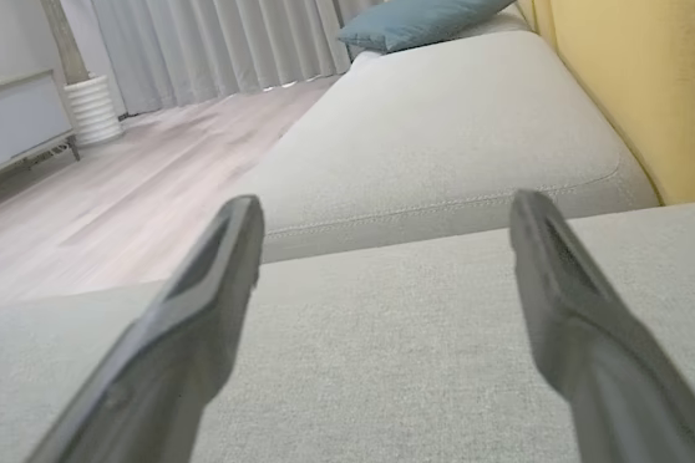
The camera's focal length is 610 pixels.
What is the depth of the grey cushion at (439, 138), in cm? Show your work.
True size ~ 49.4 cm
Edge pixels: (259, 165), (600, 115)
Size in pixels = sqrt((600 - 259)**2 + (165 - 115)**2) = 345 px
Distance from the camera = focal length * true size / size in pixels = 610 * 49.4 / 345 = 87.3 cm
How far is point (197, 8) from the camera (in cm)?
394.6
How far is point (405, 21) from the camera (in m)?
1.750
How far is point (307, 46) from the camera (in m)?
3.911
